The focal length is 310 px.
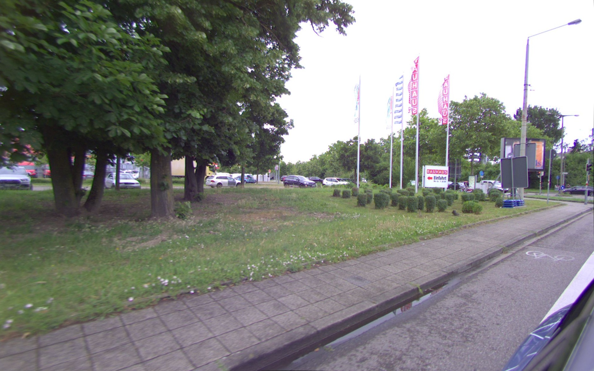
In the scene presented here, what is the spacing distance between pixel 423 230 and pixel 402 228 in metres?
0.52

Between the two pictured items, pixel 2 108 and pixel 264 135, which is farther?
pixel 264 135

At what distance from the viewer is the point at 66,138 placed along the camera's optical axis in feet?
27.5

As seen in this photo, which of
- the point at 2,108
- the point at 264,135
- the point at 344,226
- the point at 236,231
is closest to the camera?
the point at 2,108

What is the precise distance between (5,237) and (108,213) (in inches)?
166

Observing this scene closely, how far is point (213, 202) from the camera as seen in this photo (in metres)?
15.3

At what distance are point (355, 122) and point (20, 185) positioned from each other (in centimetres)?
2748

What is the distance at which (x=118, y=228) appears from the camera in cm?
744

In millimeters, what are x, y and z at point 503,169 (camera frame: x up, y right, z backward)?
(668, 11482, -16781)

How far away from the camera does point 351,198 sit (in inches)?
732

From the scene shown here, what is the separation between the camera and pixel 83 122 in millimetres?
5607

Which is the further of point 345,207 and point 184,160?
point 184,160

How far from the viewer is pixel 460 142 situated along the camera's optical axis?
133ft

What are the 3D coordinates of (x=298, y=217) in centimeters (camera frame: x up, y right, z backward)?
(-118, 19, -1061)

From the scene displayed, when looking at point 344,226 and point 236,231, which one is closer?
point 236,231

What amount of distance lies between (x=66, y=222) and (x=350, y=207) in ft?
34.4

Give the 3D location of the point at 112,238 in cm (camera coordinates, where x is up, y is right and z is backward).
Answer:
(-121, -400, -682)

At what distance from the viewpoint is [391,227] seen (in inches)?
303

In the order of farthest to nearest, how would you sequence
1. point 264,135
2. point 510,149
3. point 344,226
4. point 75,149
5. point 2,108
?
point 510,149 → point 264,135 → point 75,149 → point 344,226 → point 2,108

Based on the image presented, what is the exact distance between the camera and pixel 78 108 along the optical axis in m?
6.30

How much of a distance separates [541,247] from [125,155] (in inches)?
554

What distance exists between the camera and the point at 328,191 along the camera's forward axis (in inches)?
920

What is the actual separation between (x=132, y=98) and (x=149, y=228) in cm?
309
